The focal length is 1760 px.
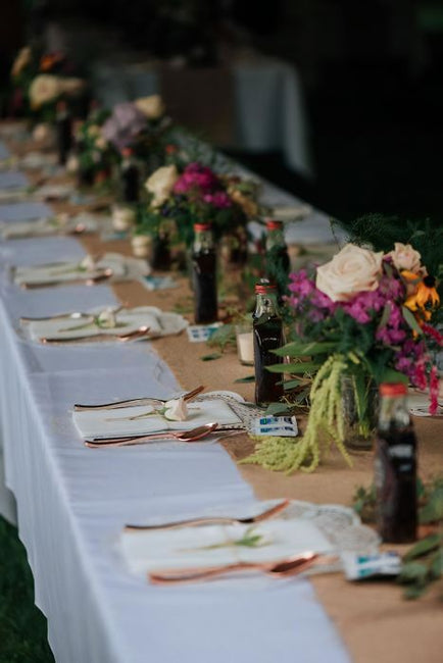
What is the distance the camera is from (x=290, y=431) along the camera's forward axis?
2.96m

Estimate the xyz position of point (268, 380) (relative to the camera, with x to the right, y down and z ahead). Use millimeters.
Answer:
(86, 90, 3200)

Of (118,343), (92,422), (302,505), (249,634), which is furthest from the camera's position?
(118,343)

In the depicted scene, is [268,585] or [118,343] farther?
[118,343]

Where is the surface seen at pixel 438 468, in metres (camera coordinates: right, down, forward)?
(0.34, 0.22, 2.78)

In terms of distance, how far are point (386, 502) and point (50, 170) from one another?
205 inches

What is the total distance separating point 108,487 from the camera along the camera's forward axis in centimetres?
274

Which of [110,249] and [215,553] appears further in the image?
[110,249]

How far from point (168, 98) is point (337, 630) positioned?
9.64m

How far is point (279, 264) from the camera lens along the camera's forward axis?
3.73 meters

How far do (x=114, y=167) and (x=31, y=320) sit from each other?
241 cm

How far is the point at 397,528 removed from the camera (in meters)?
2.35

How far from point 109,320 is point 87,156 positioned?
259 centimetres

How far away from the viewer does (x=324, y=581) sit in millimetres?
2260

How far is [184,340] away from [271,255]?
28 centimetres

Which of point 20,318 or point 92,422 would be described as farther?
point 20,318

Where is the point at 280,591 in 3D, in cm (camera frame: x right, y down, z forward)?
(7, 33, 223)

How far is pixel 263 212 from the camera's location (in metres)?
5.13

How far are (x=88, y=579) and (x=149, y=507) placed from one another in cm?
29

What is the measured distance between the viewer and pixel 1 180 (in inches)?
284

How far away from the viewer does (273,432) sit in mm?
2969

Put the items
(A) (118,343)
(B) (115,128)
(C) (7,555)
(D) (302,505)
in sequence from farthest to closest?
(B) (115,128) > (C) (7,555) > (A) (118,343) > (D) (302,505)

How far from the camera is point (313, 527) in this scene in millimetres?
2406
